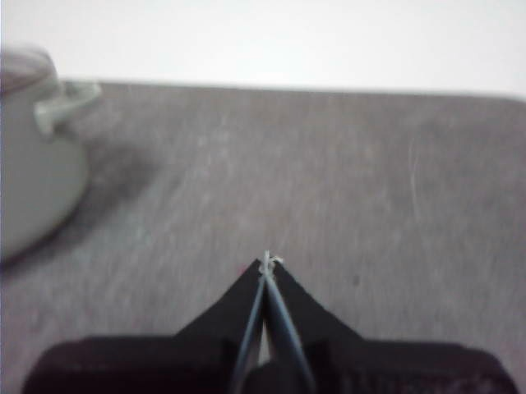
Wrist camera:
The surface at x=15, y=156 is 92 millimeters above the table.
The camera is 212 millimeters above the table.
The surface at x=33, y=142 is 95 millimeters above the table.
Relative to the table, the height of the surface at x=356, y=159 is 0 millimeters.
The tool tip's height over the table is 118 millimeters.
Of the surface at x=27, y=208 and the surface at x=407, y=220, the surface at x=407, y=220 is lower.
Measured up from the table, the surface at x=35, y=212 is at 46 millimeters.
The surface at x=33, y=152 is 88 millimeters above the table.
